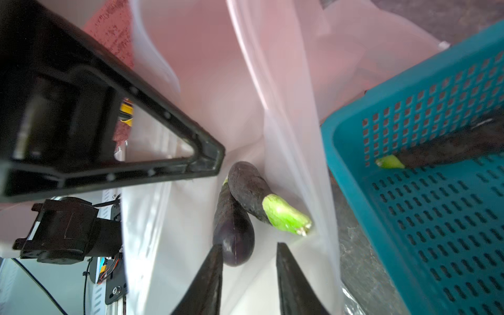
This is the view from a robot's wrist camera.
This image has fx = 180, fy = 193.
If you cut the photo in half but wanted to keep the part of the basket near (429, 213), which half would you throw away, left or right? left
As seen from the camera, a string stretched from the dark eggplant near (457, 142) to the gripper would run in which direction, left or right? left
